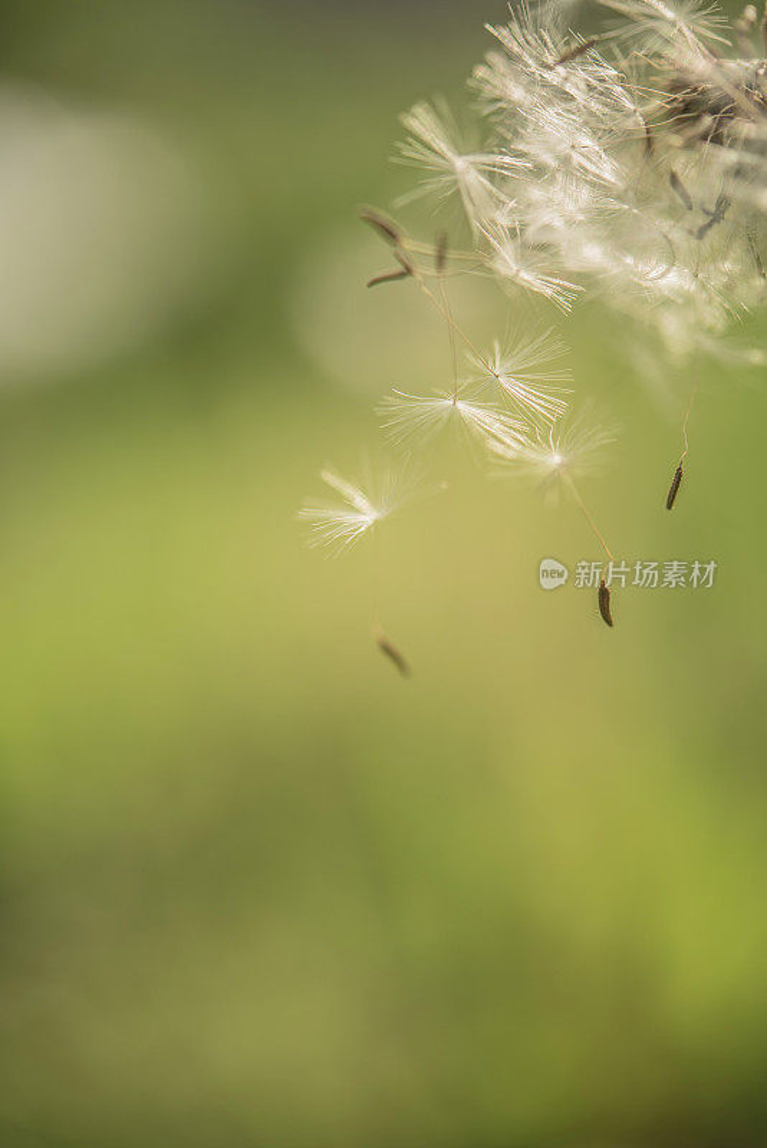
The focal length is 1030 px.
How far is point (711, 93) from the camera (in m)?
0.064
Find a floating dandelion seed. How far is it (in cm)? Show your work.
Location: (443, 413)
Opposite edges: (378, 412), (524, 426)
Size in the image = sqrt((524 - 378)^2 + (426 - 412)^2) = 147 px
Physical size ≈ 1.1 cm
Distance = focal length * physical size / size in the image = 1030 * 1.1 / 147 = 7.7 cm
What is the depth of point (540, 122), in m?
0.071
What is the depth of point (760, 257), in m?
0.068
